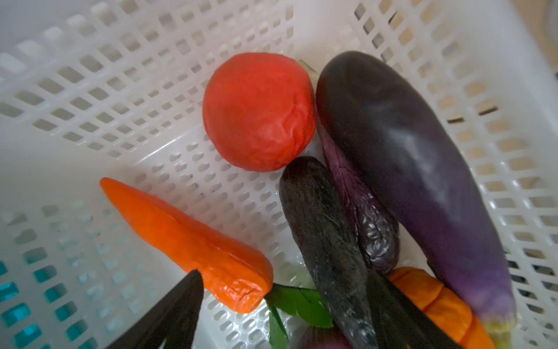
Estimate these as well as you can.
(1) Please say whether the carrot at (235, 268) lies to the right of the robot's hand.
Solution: No.
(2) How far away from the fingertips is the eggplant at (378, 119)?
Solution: About 3.4 inches.
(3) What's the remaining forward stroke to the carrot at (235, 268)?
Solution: About 1.0 inches.
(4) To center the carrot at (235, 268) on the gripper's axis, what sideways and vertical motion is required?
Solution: 1.2 inches left / 1.0 inches down.
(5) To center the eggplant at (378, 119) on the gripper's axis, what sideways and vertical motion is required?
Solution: 1.9 inches right / 2.5 inches up.
